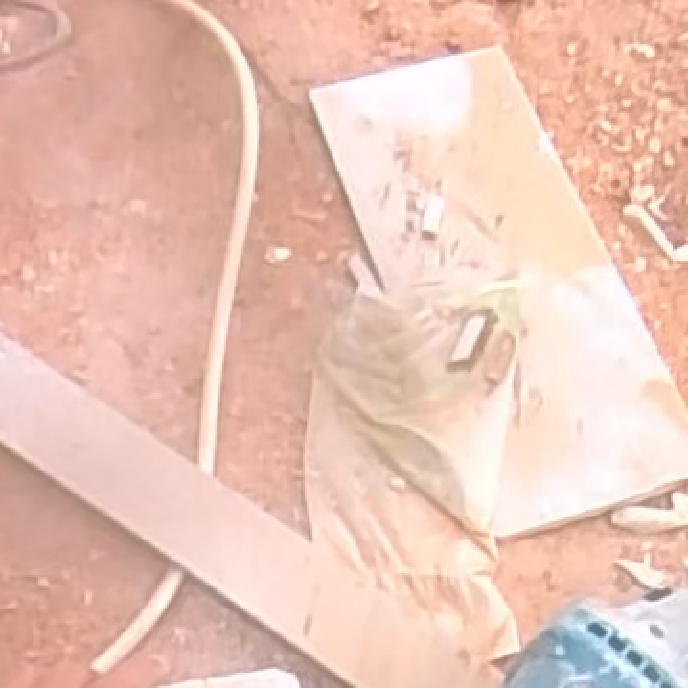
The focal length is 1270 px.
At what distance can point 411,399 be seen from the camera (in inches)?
26.33

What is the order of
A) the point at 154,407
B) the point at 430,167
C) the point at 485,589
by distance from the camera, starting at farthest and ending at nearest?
the point at 430,167, the point at 154,407, the point at 485,589

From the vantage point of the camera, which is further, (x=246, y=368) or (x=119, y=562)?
(x=246, y=368)

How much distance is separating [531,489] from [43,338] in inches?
10.89

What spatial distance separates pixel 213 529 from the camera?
0.62 m

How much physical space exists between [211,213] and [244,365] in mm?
104

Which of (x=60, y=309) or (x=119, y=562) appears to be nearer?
(x=119, y=562)

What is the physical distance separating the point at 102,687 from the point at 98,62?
0.43m

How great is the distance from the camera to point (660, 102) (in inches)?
30.51

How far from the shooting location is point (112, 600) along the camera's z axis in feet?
2.03

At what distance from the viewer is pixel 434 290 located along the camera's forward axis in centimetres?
70.0

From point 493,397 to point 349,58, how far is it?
26.5 cm

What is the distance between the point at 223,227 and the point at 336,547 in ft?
0.71

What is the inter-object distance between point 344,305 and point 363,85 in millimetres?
162

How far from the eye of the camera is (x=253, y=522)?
619mm

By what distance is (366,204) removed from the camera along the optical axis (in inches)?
29.10

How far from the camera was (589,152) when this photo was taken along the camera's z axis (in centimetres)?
76.0

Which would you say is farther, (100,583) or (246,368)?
(246,368)

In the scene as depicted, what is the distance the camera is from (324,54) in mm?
809

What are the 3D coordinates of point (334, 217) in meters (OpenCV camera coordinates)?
(-0.005, -0.073, 0.744)

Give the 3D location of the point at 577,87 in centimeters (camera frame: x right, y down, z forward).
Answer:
(14.5, -15.9, 78.5)

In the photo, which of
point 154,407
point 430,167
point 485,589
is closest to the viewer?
point 485,589

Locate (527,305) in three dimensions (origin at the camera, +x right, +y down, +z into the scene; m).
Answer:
(0.101, -0.021, 0.693)
